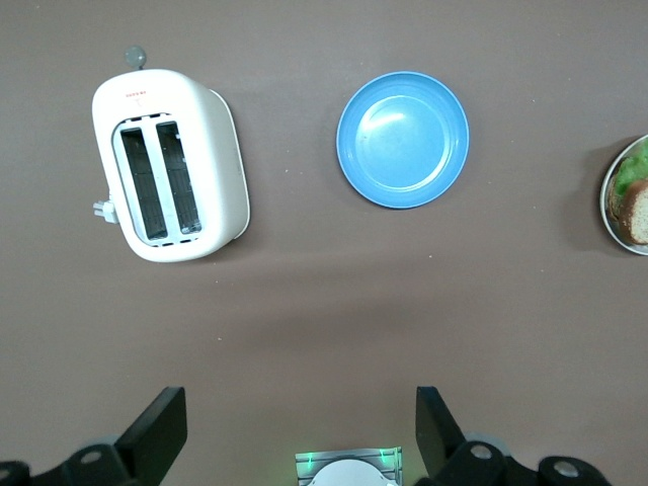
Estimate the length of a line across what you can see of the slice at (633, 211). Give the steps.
True size ≈ 8.8 cm
Edge pixels: (633, 182), (633, 243)
Size in pixels = 243 - 182 = 61 px
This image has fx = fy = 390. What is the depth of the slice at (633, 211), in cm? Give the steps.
Distance from the camera = focal length · true size / size in pixels = 390 · 8.8 / 61 = 56.3 cm
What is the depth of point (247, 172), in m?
0.610
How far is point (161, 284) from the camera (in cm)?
64.5
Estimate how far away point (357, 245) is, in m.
0.637
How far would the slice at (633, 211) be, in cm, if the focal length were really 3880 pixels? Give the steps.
Distance from the camera = focal length · true size / size in pixels = 3880 · 8.8 / 61 = 559.7 cm
